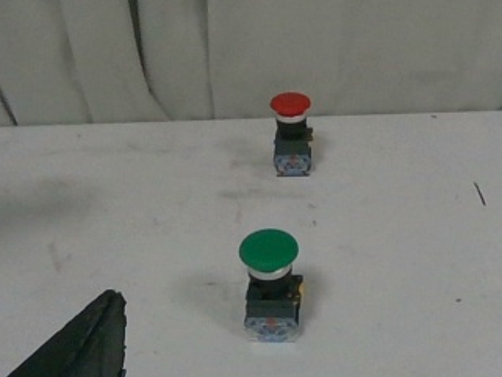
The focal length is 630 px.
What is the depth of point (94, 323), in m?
0.093
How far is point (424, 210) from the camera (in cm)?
55.9
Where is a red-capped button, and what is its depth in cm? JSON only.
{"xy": [288, 105], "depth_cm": 57.5}
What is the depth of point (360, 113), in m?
0.707
